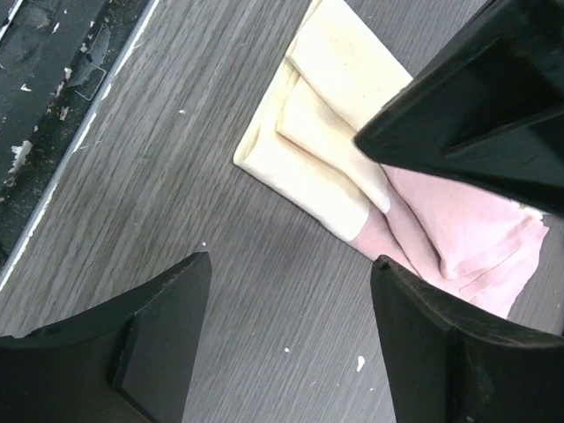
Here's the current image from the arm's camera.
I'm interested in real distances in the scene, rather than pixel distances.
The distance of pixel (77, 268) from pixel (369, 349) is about 17.5 cm.
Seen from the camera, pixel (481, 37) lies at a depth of 8.0 cm.
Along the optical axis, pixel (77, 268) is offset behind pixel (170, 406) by 2.7 cm.
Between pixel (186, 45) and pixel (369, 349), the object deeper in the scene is pixel (369, 349).
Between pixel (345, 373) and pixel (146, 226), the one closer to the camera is pixel (146, 226).
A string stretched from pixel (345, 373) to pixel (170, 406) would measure 14.6 cm.
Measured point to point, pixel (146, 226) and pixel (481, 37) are 12.1 cm apart.
